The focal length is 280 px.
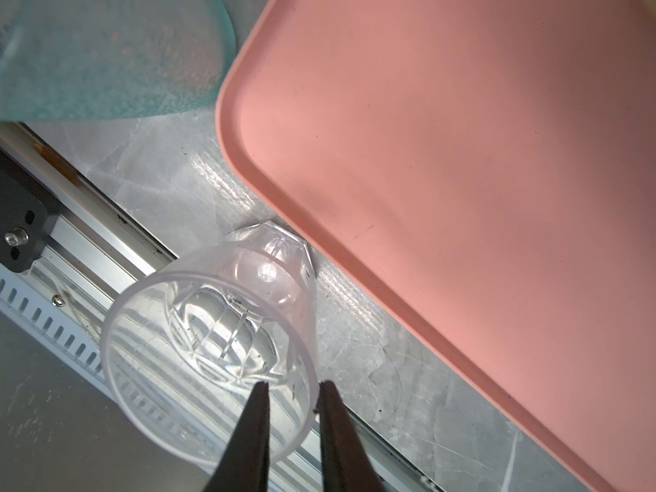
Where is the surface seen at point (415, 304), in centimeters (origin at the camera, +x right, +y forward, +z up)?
(5.4, 18.0, -3.3)

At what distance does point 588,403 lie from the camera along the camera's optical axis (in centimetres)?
19.5

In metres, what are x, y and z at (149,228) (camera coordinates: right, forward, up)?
(-0.122, 0.176, 0.011)

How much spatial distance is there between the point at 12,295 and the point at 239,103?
243 mm

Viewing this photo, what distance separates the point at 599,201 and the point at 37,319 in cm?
39.0

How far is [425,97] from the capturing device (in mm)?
142

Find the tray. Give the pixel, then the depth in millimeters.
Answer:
(468, 170), 152 millimeters

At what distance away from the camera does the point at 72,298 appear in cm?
19.7

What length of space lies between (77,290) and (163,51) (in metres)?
0.203

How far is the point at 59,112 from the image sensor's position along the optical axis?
6.2 cm

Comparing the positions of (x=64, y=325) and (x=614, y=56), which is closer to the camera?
(x=614, y=56)

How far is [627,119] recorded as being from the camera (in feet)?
0.468

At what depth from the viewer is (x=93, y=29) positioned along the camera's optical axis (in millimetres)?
54

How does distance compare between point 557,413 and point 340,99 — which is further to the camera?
point 557,413

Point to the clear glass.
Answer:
(208, 341)

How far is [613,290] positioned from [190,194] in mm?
250

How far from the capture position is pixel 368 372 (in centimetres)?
20.2

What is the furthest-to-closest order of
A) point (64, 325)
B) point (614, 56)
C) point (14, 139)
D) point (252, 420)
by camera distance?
point (64, 325), point (14, 139), point (614, 56), point (252, 420)

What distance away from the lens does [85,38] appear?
53mm
